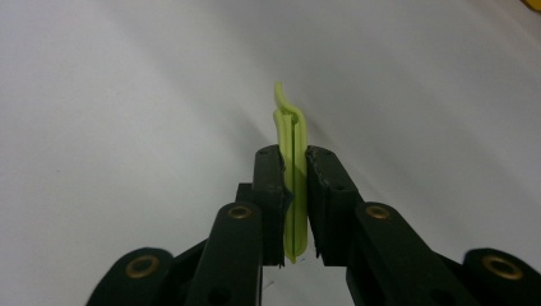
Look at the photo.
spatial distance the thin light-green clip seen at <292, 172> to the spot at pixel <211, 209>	0.061 meters
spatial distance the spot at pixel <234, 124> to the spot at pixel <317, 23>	0.071 meters
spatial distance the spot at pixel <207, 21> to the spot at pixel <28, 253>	0.142 meters
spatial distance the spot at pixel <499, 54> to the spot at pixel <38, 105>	0.242 meters
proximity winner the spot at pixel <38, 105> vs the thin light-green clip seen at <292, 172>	the thin light-green clip seen at <292, 172>
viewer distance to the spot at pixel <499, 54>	0.149 meters
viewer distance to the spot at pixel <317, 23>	0.149 meters
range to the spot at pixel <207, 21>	0.148 meters
